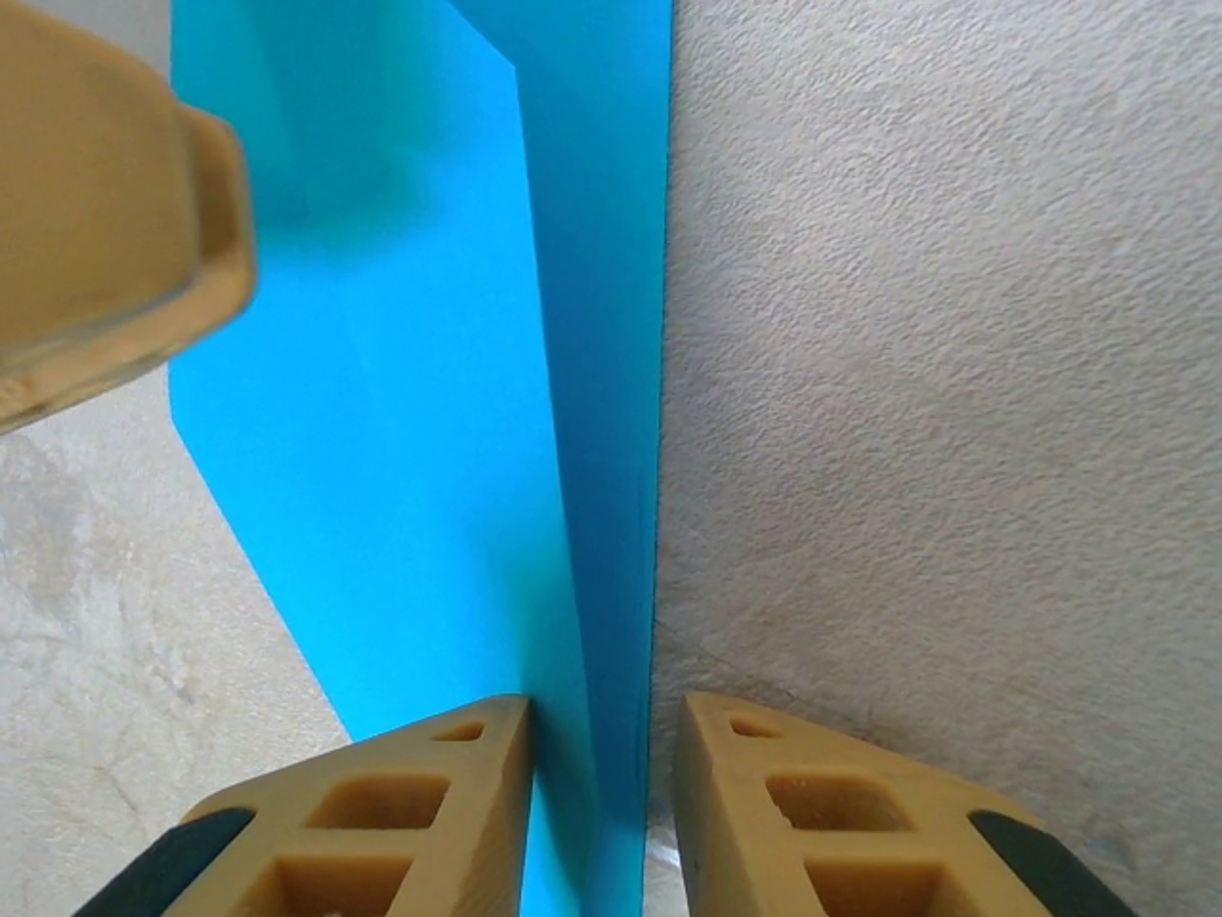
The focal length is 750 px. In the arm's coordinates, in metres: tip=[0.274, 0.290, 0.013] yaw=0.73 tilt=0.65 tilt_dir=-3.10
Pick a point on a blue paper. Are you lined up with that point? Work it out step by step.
Blue paper: pixel (371, 425)
Spot straight below the gripper: (627, 714)
Error right in the picture ≈ -0.045 m
Error up in the picture ≈ 0.036 m
Picture right, in the arm's axes = (cos(yaw), sin(yaw)) = (cos(0.73), sin(0.73)) = (0.745, 0.667)
Picture up, in the arm's axes = (-sin(yaw), cos(yaw)) = (-0.667, 0.745)
Move = error right × picture right + error up × picture up = -0.045 × (0.745, 0.667) + 0.036 × (-0.667, 0.745) = (-0.058, -0.003) m
Goal = tip + move = (0.274, 0.290) + (-0.058, -0.003) = (0.216, 0.287) m
Length of the move = √((-0.058)² + (-0.003)²) = 0.058 m
Lined up (within 0.02 m)? 0.058 ≥ 0.02, so no
